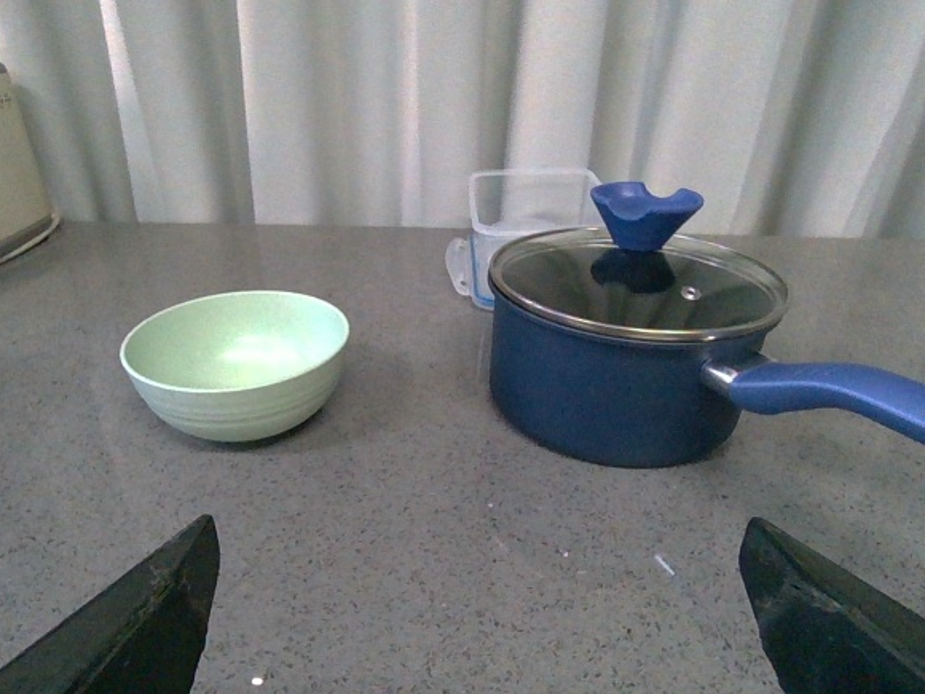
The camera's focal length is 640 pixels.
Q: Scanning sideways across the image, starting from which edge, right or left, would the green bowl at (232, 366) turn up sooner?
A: Left.
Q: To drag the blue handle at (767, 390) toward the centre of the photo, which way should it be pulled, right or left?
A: Left.
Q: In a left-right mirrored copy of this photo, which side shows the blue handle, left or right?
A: Left.
